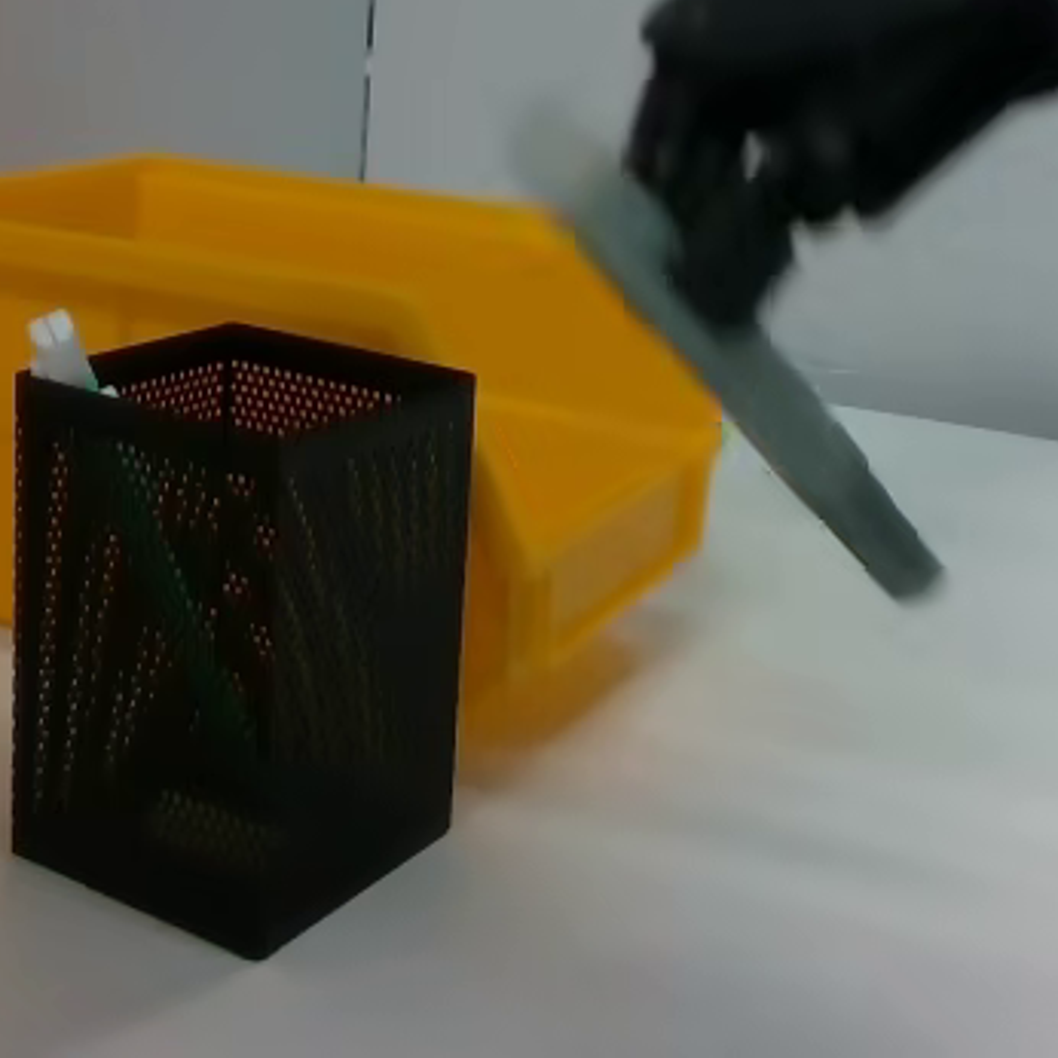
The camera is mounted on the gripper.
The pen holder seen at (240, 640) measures 0.096 metres across.
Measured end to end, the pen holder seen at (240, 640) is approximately 0.139 metres.
